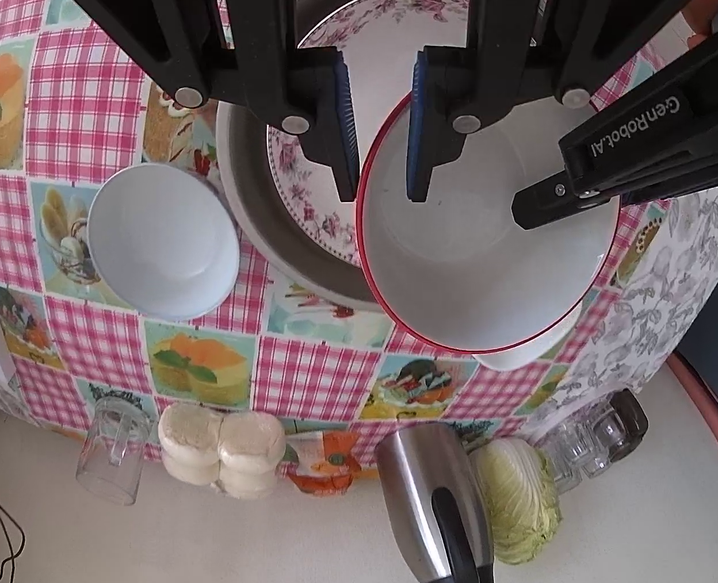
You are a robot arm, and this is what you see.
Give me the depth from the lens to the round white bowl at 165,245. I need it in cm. approximately 23.1 cm
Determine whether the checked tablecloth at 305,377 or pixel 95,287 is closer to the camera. pixel 95,287
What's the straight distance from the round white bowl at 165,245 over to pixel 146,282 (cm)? approximately 3.2 cm
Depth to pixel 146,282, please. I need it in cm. approximately 23.1 cm
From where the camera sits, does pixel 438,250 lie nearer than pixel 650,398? yes
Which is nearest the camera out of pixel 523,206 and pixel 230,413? pixel 523,206
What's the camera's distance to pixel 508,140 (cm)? approximately 15.2 cm
